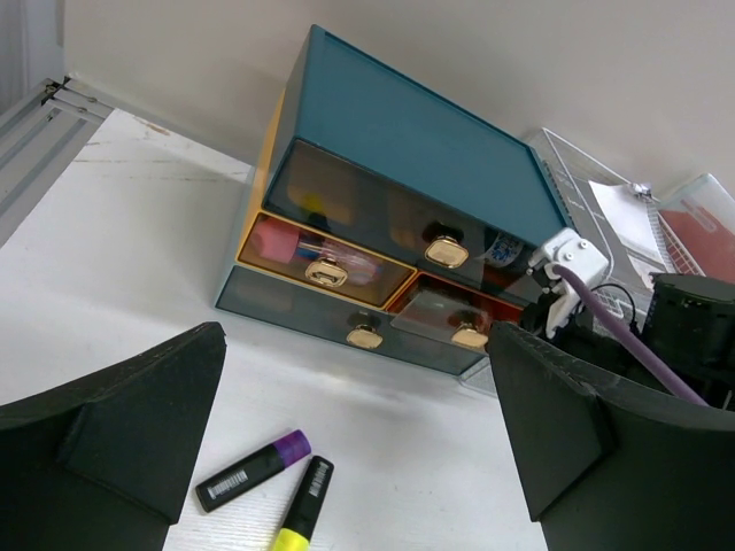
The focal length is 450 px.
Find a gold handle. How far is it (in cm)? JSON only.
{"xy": [445, 251], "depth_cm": 40.4}
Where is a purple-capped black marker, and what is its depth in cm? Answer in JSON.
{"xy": [261, 465], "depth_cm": 39.1}
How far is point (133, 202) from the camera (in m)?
0.51
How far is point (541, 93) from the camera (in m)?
0.61
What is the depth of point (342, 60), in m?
0.46
